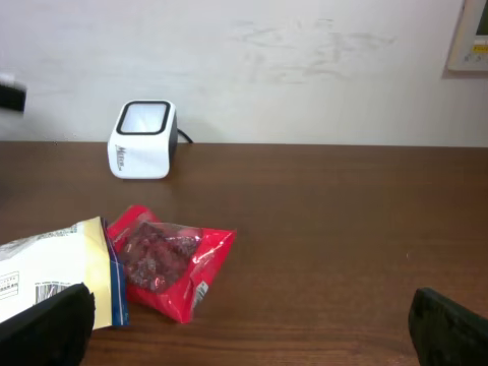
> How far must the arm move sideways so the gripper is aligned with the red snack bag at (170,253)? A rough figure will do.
left: 7 centimeters
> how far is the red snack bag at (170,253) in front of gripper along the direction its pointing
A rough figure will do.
17 centimeters
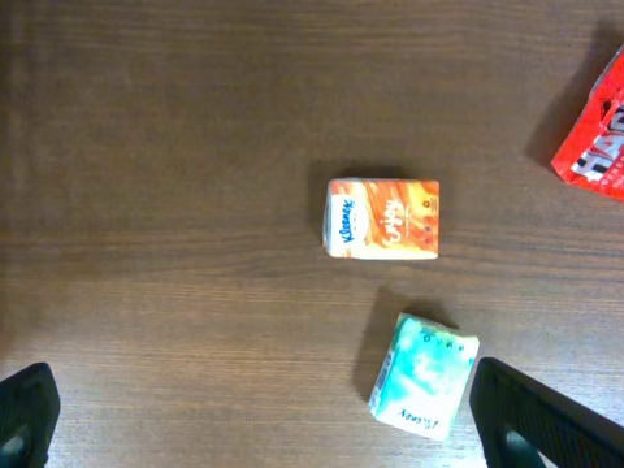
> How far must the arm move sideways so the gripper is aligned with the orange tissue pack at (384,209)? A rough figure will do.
right: 8 centimeters
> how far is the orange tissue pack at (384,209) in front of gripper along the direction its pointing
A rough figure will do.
20 centimeters
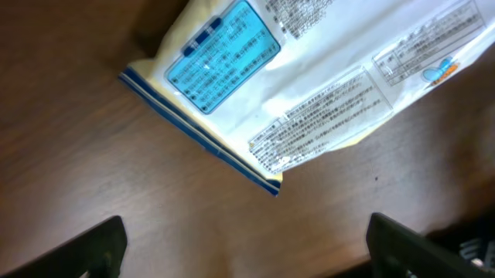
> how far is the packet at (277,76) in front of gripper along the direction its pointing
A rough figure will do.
7 centimeters
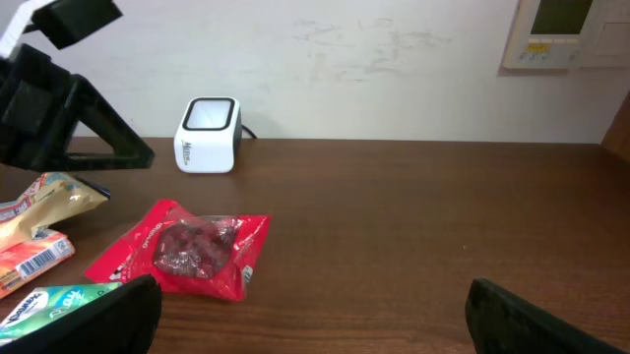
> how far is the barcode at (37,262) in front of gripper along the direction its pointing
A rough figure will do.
17 centimeters
